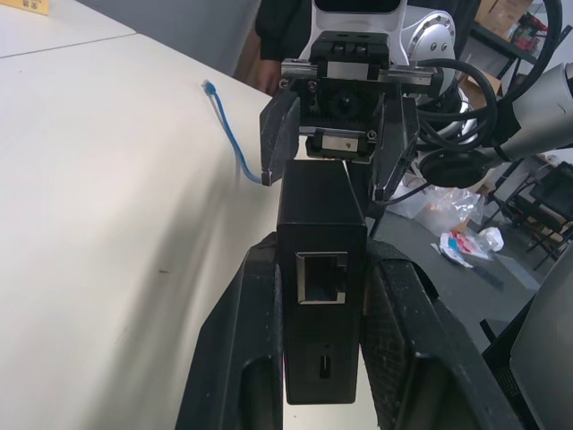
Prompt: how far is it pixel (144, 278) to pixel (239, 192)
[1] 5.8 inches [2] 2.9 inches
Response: 1

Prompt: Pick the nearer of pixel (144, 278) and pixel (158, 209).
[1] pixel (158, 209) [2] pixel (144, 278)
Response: 2

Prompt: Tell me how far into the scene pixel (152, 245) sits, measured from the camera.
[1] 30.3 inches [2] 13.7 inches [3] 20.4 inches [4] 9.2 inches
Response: 4

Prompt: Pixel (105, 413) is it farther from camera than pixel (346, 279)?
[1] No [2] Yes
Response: 2

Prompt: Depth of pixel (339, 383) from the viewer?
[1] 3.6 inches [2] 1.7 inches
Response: 1

